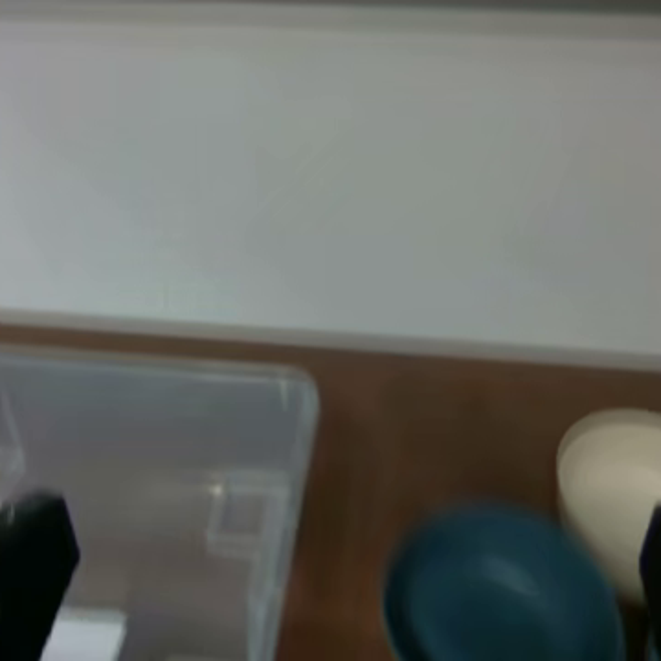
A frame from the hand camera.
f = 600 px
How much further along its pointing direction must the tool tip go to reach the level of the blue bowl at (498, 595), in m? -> about 0.277 m
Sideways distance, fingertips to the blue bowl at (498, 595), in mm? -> 119 mm right
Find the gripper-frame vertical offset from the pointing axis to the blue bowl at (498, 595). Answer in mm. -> 326 mm down
